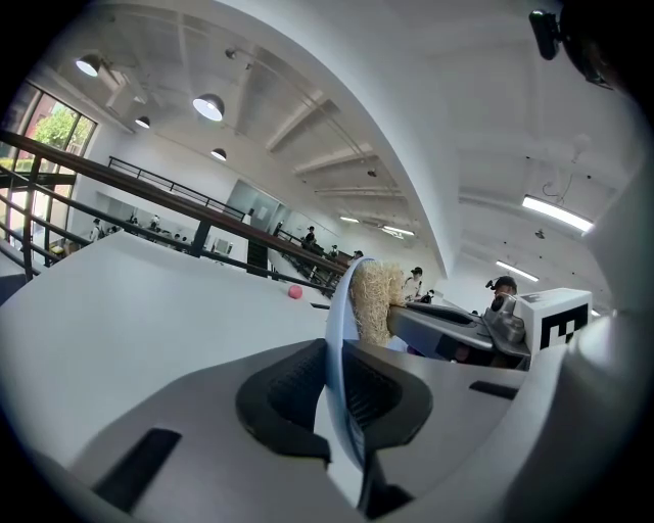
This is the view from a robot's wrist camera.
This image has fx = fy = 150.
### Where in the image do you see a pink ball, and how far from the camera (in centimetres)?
x=294, y=293, 79 cm

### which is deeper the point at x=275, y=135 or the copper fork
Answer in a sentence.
I can't answer that: there isn't a copper fork in the photo.

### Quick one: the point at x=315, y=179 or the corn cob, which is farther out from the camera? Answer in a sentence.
I can't see the corn cob here.

